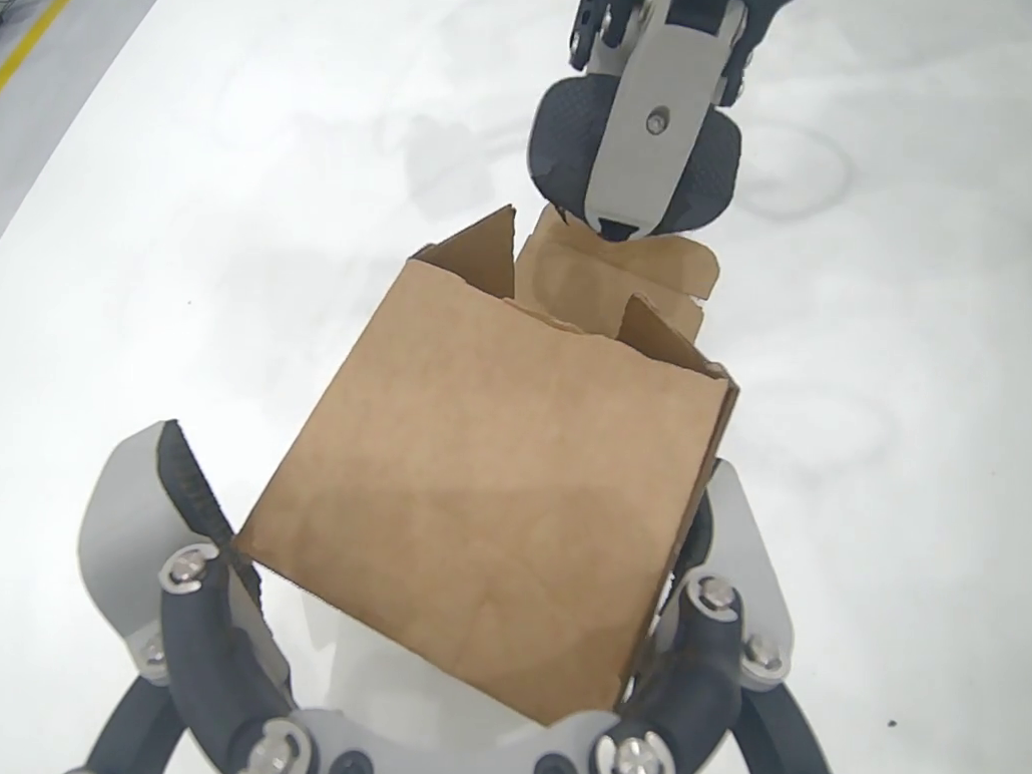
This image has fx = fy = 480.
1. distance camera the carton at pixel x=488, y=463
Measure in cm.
9.6 cm
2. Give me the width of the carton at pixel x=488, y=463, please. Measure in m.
0.080 m
